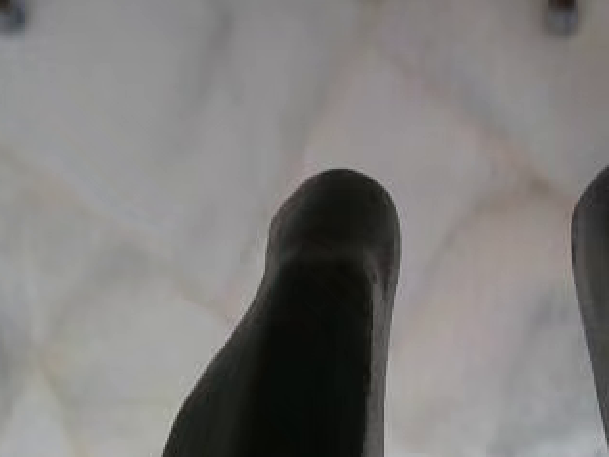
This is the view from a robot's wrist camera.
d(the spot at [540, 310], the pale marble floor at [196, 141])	0.305 m
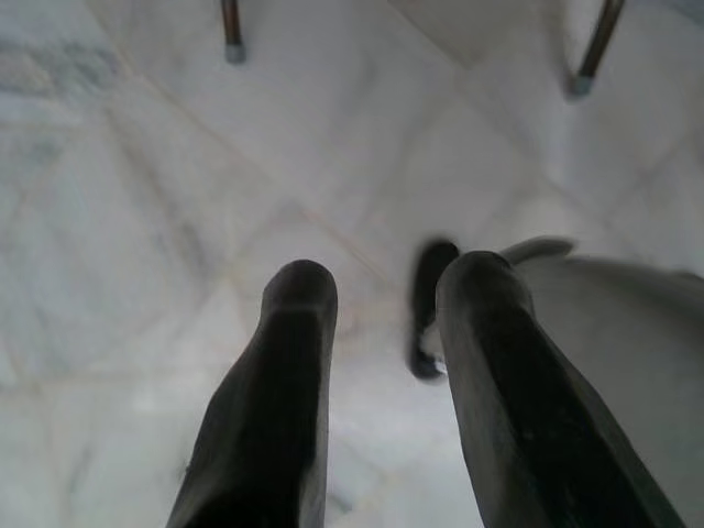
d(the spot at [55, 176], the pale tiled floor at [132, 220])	0.127 m
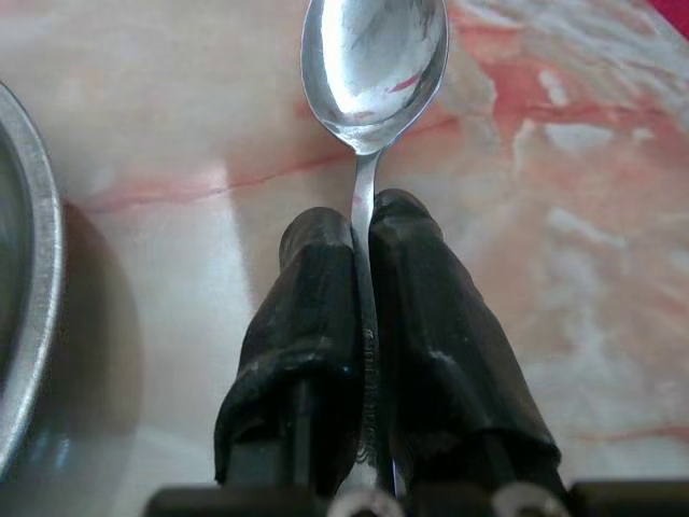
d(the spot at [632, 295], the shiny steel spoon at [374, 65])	0.124 m
